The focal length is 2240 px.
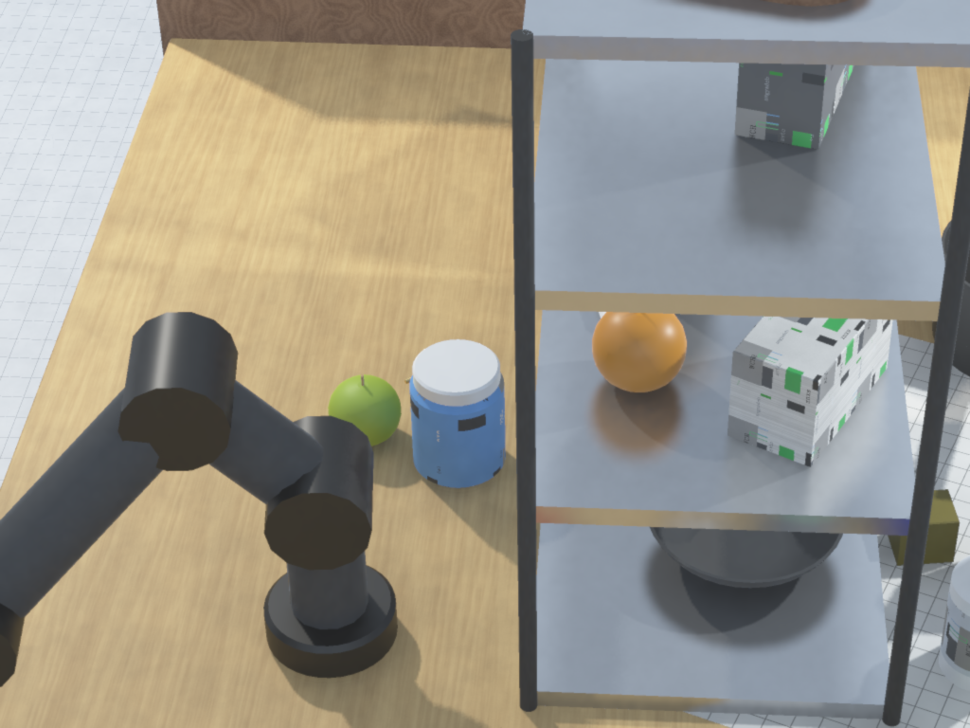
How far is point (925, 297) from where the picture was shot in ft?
4.716

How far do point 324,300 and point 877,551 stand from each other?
23.29 inches

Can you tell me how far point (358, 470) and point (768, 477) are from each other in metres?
0.301

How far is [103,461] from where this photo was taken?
157.9cm

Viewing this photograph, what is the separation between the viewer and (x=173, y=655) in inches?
68.90

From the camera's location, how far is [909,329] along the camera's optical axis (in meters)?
2.048

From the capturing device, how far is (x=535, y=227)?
150.5 centimetres

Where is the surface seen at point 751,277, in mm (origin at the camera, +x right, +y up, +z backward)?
(174, 56, -1457)

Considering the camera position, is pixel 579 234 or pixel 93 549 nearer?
pixel 579 234

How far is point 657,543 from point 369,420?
10.66 inches

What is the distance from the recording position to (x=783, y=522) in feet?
5.135

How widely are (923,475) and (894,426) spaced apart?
0.114 meters

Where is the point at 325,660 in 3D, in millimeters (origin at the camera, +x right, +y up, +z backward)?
(-122, -226, -1711)

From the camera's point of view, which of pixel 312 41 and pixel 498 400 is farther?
pixel 312 41

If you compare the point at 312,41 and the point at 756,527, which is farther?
the point at 312,41

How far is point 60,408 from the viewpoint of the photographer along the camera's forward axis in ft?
6.510

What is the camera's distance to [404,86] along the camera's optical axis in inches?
93.85
